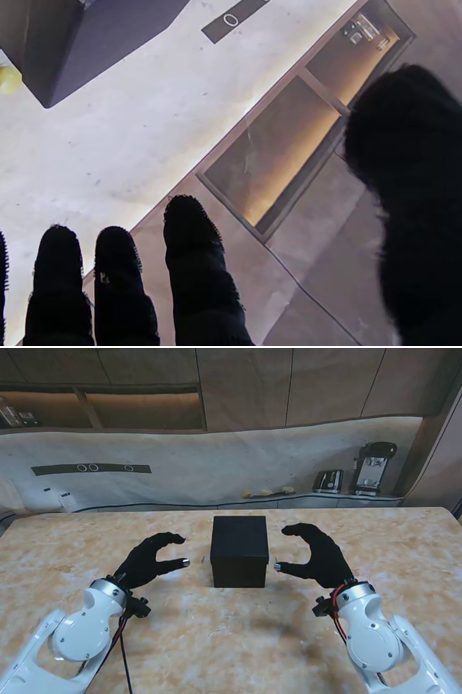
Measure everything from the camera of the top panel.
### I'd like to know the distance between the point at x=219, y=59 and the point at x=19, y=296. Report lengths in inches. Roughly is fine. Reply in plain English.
The Euclidean distance from the point at x=219, y=59 to the point at x=19, y=296 measures 19 in.

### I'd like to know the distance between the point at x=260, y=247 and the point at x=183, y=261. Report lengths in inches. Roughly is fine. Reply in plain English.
The Euclidean distance from the point at x=260, y=247 to the point at x=183, y=261 measures 18 in.

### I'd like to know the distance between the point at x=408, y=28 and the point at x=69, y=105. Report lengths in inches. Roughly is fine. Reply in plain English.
The Euclidean distance from the point at x=408, y=28 to the point at x=69, y=105 measures 33 in.

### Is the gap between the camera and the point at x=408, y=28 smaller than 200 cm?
Yep

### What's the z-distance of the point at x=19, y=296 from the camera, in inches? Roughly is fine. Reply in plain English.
From the lens, the point at x=19, y=296 is about 16 in away.

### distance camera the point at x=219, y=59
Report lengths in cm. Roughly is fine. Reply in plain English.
The point at x=219, y=59 lies at roughly 64 cm from the camera.

